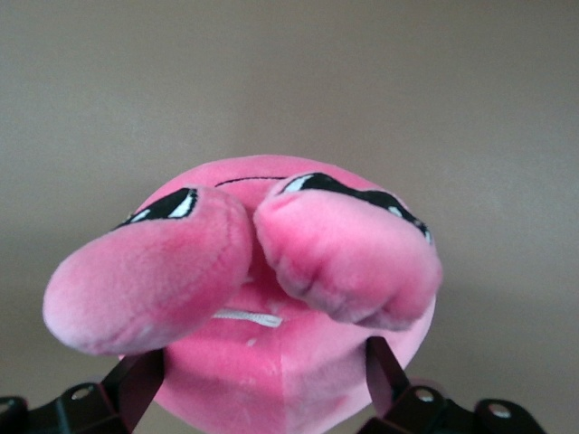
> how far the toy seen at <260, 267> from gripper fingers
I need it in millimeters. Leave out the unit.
56
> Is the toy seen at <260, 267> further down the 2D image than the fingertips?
no
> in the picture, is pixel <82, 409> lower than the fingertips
yes
